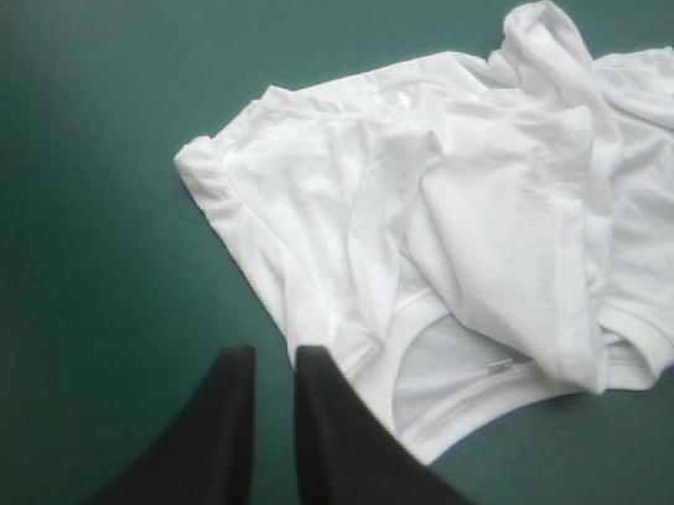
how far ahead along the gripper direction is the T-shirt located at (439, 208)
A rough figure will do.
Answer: 31 centimetres.
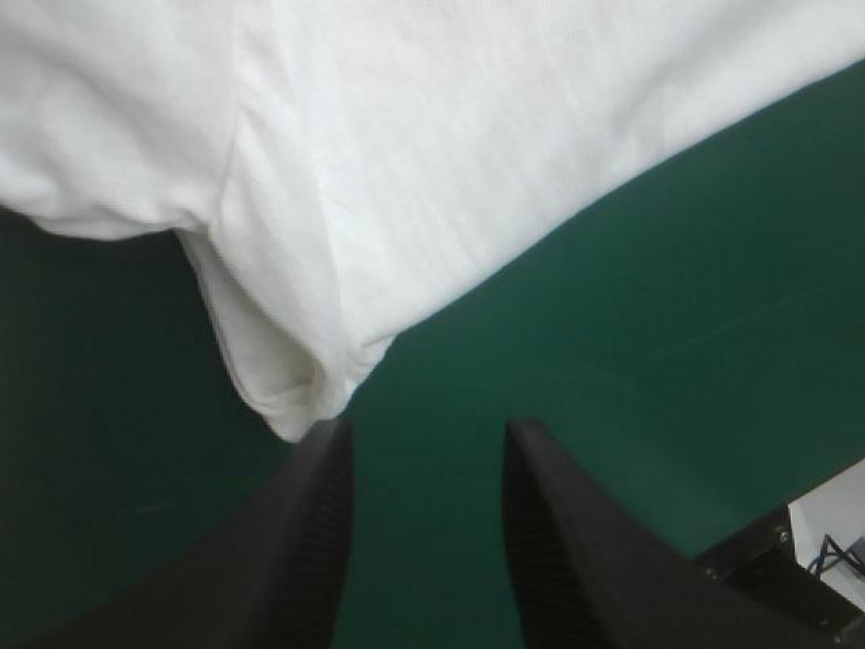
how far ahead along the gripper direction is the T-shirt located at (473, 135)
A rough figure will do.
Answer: 8 centimetres.
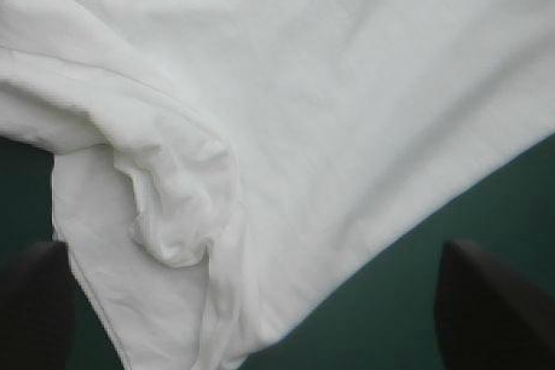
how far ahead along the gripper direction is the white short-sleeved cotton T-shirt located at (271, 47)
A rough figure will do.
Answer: 24 centimetres.
